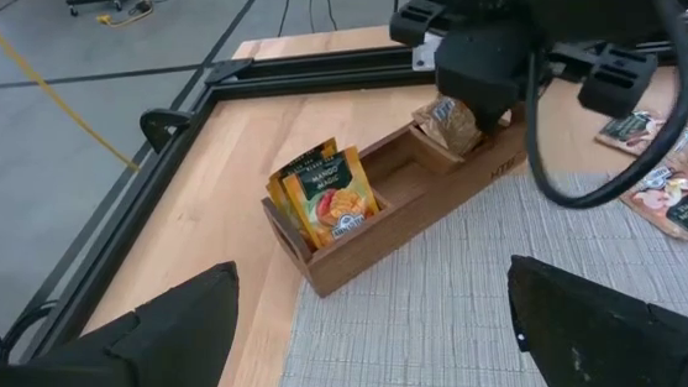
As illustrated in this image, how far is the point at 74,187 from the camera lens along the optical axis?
6.418ft

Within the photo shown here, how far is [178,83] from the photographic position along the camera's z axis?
2.51 metres

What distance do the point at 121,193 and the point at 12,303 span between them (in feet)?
1.99

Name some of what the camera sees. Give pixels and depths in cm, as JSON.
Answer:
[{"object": "brown wooden tray", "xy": [366, 239], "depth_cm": 31.8}]

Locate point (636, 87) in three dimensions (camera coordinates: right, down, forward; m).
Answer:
(0.180, -0.066, 0.250)

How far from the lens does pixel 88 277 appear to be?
0.37 metres

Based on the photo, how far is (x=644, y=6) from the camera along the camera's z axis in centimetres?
17.5

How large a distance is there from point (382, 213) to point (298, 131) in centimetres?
21.3

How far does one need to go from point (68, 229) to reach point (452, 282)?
1.94m

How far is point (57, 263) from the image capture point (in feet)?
5.26

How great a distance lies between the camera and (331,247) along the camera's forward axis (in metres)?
0.30

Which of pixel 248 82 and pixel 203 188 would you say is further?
pixel 248 82

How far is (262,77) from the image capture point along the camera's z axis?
58.9 cm

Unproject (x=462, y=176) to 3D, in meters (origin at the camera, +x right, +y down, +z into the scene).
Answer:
(0.102, -0.015, 0.349)

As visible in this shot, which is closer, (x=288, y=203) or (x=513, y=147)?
(x=288, y=203)

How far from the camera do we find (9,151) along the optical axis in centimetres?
231.7

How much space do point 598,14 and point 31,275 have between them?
6.650ft

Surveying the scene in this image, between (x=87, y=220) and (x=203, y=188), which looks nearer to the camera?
(x=203, y=188)
